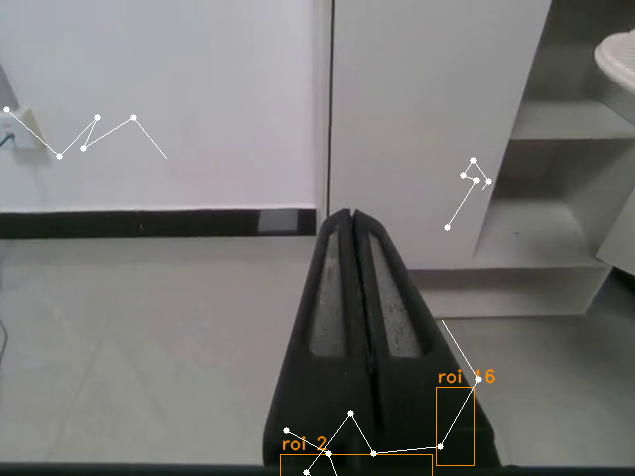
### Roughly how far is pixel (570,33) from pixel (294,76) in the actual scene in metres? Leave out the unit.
0.431

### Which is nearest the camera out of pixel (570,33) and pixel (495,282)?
pixel (570,33)

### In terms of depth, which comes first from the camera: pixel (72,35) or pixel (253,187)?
pixel (72,35)

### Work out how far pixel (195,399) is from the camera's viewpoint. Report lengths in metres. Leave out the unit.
0.626

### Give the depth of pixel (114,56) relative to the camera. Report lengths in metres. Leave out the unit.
0.673

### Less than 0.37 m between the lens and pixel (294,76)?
no

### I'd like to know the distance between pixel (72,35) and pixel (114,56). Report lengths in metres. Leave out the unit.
0.064

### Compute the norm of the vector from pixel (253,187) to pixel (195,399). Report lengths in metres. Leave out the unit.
0.391

